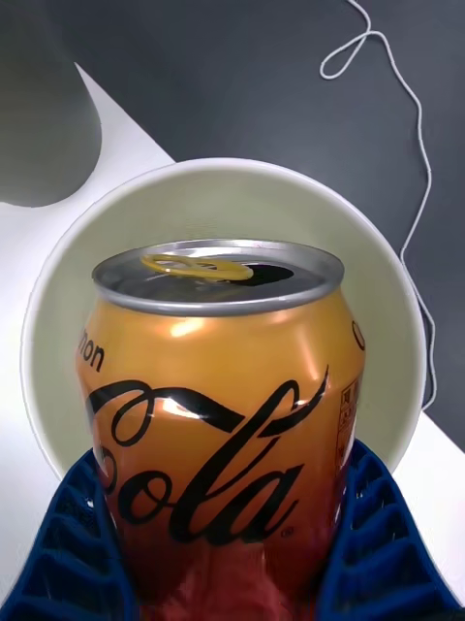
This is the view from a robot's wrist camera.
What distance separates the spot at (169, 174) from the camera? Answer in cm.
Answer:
19.8 cm.
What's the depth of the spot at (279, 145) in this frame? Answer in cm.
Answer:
51.5 cm.
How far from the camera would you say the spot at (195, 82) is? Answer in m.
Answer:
0.510 m.
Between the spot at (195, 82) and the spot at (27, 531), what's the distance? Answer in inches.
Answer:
23.6 in.
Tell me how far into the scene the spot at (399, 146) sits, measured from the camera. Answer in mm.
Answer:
533 mm.
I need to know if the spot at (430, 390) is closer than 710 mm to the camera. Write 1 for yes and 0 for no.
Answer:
1
